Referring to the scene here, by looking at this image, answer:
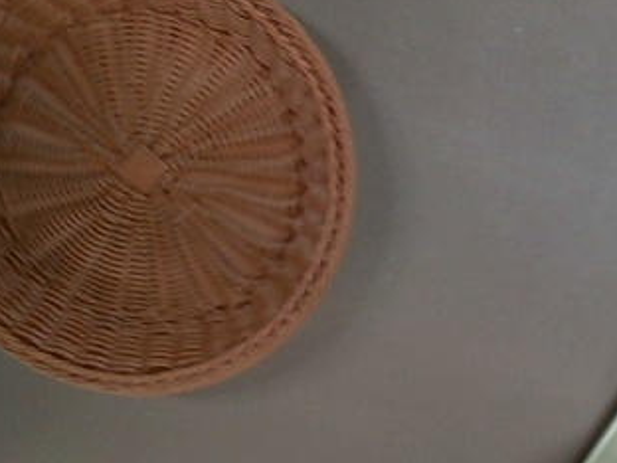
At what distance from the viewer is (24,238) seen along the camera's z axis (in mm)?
560

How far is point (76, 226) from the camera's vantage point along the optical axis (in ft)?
1.819

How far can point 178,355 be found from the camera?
0.538 meters

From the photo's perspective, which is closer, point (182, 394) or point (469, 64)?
point (469, 64)

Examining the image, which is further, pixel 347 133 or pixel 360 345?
pixel 360 345

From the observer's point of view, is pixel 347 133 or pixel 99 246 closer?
pixel 347 133

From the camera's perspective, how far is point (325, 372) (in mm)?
569

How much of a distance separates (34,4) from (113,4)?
49mm

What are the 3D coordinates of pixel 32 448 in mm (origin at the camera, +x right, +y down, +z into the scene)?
(-206, 163, 598)

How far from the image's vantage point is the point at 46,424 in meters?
0.594

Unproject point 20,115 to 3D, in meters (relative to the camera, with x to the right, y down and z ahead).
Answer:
(-0.198, -0.080, 0.547)

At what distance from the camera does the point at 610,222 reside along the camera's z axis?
535mm

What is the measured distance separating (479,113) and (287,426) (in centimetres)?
26.9

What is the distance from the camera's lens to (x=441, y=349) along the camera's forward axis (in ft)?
1.836

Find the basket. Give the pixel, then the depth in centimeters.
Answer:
[131, 161], 54.1 centimeters

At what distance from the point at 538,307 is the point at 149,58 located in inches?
12.83

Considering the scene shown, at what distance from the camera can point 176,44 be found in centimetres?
52.7

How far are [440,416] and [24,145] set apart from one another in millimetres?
356
